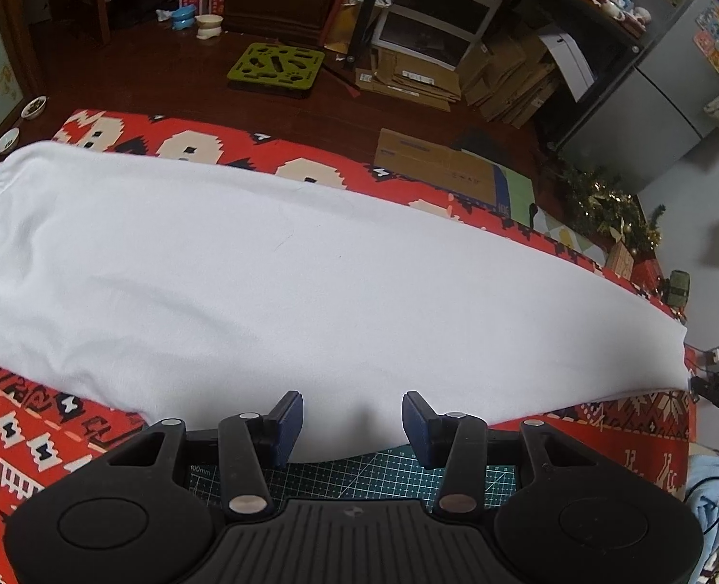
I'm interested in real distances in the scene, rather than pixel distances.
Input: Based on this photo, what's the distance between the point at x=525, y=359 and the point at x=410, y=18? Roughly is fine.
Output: ~1.66 m
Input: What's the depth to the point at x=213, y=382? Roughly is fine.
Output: Looks like 0.22 m.
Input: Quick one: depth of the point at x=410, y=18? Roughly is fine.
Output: Approximately 1.28 m.
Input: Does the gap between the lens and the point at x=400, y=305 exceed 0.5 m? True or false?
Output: false
